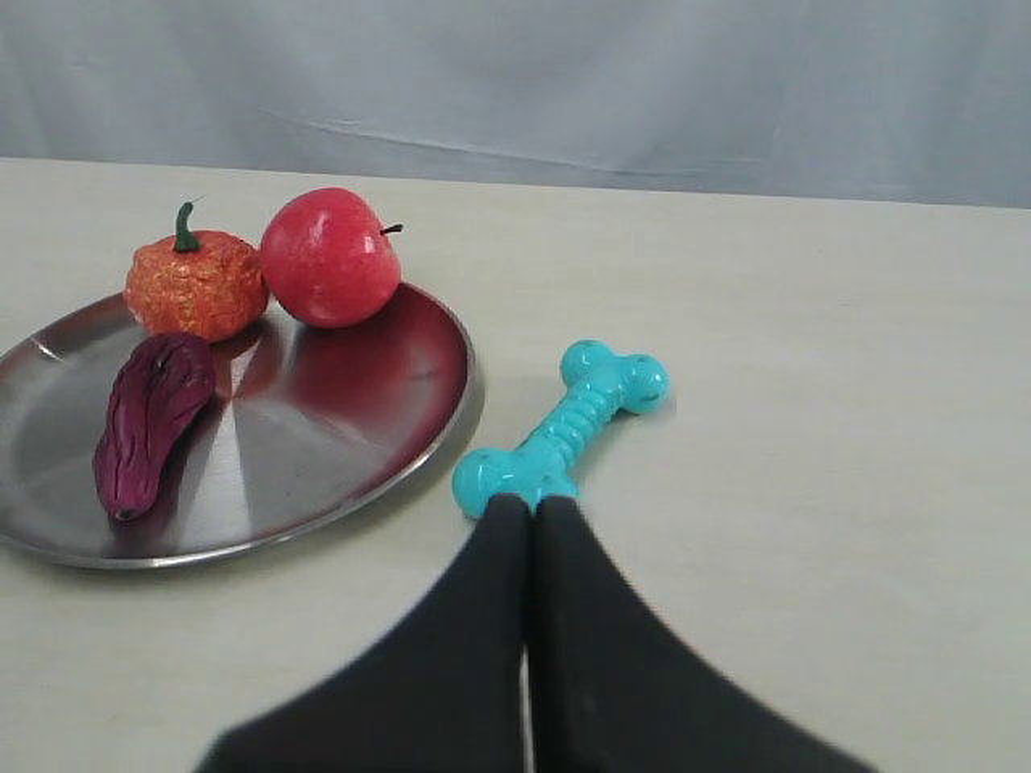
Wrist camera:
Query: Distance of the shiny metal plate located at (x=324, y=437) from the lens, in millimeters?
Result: 407 millimeters
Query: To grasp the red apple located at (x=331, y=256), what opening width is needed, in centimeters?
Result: 8.0 centimeters
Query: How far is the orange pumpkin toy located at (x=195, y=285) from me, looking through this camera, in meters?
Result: 0.455 meters
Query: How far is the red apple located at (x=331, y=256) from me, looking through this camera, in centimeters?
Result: 45.2 centimeters
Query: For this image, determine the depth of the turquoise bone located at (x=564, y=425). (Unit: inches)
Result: 14.8 inches
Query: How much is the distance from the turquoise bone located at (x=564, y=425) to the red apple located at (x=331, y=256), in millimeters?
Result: 174 millimeters
